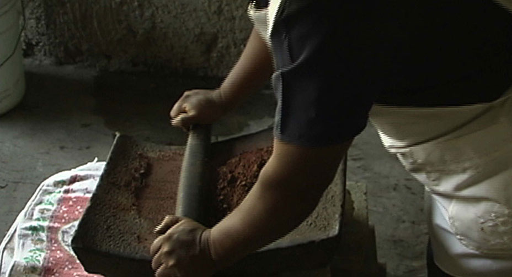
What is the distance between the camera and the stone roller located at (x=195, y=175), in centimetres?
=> ~221.9 cm.
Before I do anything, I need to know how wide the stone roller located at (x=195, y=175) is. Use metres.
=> ~0.054 m.
